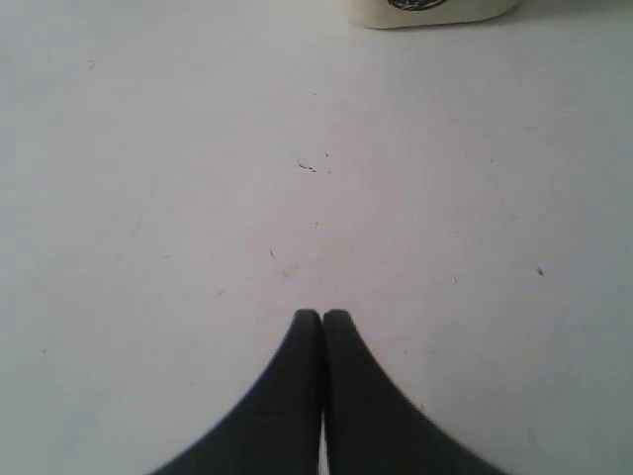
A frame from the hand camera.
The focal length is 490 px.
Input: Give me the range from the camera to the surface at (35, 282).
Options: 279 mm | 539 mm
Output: 279 mm
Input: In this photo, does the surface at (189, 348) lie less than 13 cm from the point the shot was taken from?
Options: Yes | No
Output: No
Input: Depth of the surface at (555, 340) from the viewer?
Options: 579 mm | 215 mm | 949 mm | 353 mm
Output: 215 mm
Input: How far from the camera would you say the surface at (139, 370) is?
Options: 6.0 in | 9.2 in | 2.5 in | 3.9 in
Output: 9.2 in
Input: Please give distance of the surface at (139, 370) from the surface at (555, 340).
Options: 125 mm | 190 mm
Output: 190 mm
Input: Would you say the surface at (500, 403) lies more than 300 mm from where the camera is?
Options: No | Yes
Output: No
